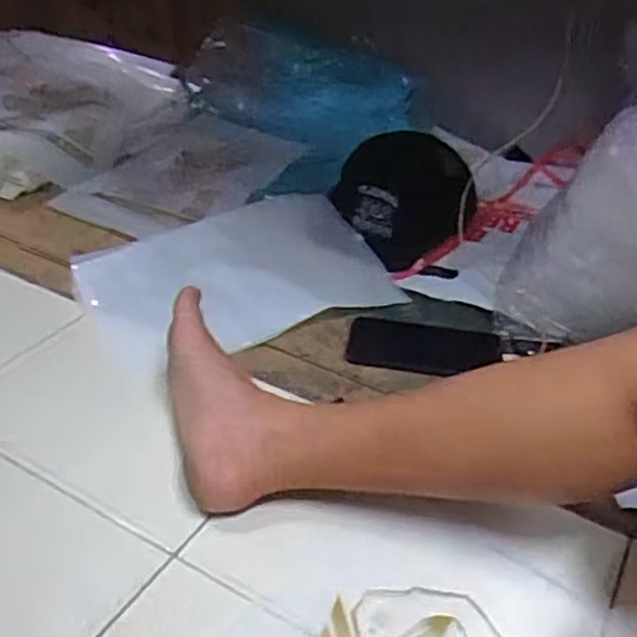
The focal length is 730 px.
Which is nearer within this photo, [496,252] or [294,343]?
[294,343]

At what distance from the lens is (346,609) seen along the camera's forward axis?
20.83 inches

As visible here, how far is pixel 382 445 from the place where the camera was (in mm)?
567

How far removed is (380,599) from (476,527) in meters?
0.11

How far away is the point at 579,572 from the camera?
0.56 meters

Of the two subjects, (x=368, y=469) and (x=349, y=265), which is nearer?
(x=368, y=469)

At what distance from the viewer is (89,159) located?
1.10m

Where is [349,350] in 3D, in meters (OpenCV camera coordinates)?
(0.032, 0.033, 0.770)

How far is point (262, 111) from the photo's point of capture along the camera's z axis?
1.39 metres

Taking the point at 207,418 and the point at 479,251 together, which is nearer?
the point at 207,418

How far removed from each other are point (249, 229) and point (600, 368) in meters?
0.53

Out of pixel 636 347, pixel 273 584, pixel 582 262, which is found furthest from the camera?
pixel 582 262

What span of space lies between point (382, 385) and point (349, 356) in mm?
49

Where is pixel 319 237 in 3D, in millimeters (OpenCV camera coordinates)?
(2, -105, 933)

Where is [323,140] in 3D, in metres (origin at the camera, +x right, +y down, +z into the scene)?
(0.010, -0.339, 1.375)

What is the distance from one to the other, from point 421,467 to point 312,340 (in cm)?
24.9

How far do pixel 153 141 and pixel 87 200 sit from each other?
0.847ft

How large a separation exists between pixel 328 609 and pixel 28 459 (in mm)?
317

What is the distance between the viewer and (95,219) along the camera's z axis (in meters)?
1.04

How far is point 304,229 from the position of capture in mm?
931

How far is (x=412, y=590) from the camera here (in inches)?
21.36

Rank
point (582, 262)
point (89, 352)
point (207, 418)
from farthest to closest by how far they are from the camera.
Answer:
1. point (89, 352)
2. point (582, 262)
3. point (207, 418)

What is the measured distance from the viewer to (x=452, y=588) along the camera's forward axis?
1.797 ft
